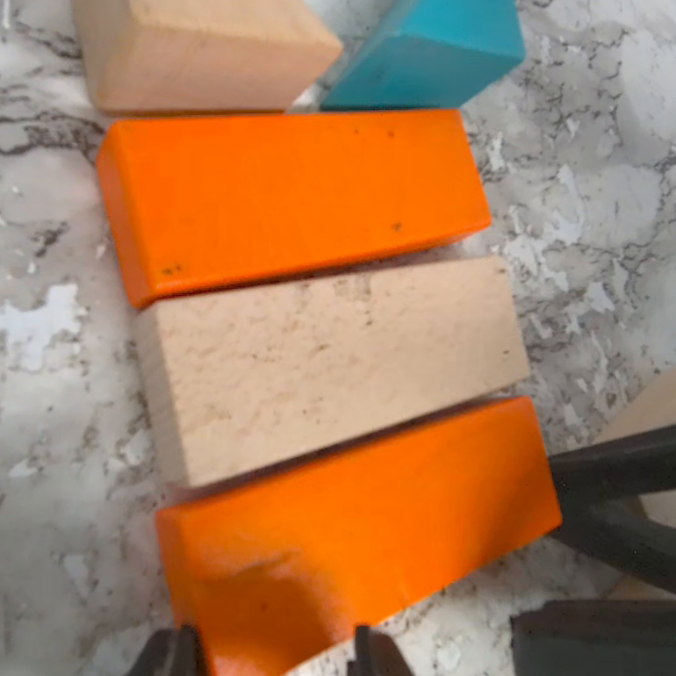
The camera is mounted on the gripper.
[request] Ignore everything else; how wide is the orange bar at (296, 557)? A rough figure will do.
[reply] 3 cm.
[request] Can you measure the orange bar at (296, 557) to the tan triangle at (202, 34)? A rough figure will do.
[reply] 8 cm.
